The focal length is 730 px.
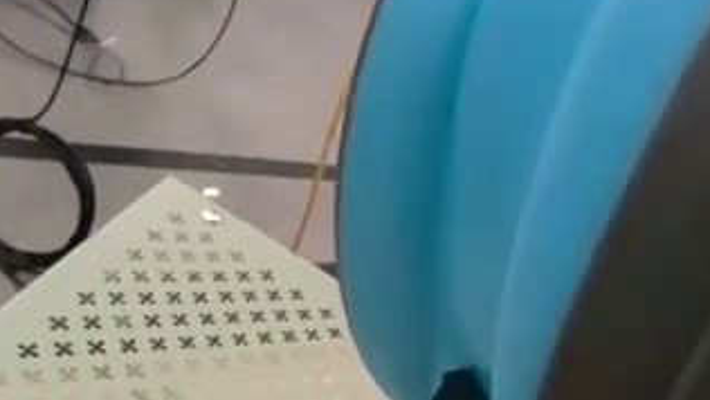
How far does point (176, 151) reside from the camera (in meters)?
1.997

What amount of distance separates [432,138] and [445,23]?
18mm

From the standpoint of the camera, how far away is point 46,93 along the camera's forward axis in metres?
1.957

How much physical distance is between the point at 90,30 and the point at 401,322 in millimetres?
2306

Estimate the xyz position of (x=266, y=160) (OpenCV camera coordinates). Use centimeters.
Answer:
(-24.5, -10.7, 213.3)

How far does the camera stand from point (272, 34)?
2.701 meters

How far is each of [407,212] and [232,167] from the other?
1965 millimetres

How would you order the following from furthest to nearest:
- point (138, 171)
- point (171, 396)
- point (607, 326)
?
point (138, 171), point (171, 396), point (607, 326)

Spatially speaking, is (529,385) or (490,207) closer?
(529,385)

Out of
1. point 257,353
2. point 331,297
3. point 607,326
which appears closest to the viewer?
point 607,326

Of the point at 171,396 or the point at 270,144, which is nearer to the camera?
the point at 171,396

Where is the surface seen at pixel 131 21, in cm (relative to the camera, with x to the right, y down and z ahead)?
(-67.2, -53.8, 236.6)

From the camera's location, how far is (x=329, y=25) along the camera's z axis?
9.691 ft

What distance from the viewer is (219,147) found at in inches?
82.47

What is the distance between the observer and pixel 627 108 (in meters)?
0.065

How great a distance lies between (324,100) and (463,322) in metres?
2.455

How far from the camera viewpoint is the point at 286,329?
321mm

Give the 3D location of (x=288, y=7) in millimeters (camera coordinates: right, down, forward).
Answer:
(-241, -726, 2904)

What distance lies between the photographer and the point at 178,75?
2259 mm

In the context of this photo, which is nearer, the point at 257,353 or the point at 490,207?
the point at 490,207

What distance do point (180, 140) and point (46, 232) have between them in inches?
21.25

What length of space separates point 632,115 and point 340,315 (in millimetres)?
284

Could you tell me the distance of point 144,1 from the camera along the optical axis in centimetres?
248.8
